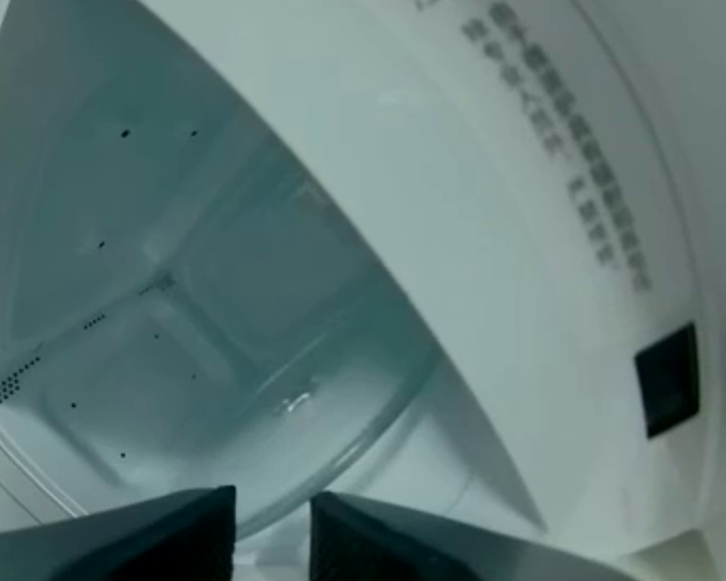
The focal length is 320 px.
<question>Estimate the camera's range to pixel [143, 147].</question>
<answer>15.1 centimeters</answer>
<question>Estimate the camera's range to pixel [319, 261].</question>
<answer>33.2 centimeters</answer>
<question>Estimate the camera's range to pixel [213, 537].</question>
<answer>6.9 centimeters</answer>
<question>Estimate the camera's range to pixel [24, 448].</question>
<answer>13.0 centimeters</answer>
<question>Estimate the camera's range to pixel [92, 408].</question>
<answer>20.0 centimeters</answer>
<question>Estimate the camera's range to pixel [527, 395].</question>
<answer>5.3 centimeters</answer>
